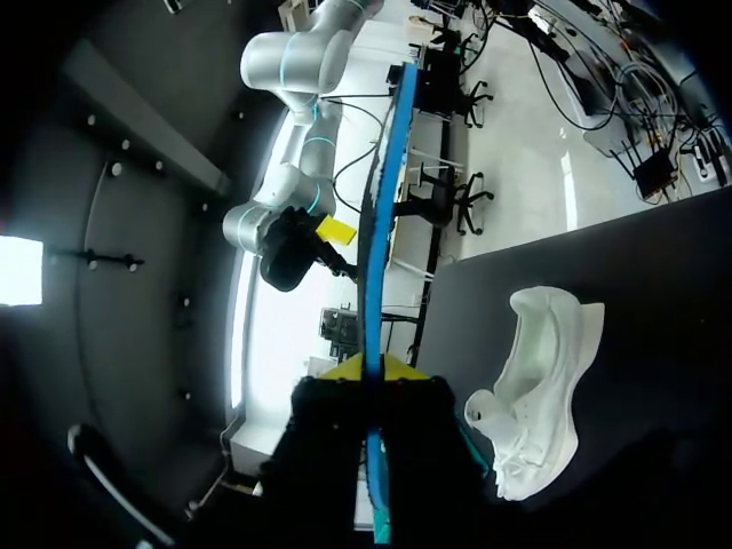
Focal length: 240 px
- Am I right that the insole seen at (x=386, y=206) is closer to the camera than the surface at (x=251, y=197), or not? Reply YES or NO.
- YES
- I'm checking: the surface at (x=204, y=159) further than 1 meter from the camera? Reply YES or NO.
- YES
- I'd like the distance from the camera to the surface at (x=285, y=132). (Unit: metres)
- 3.05 meters.
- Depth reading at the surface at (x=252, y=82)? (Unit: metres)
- Estimated at 0.29 meters.
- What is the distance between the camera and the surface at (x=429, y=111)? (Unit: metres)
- Its depth is about 2.18 meters.
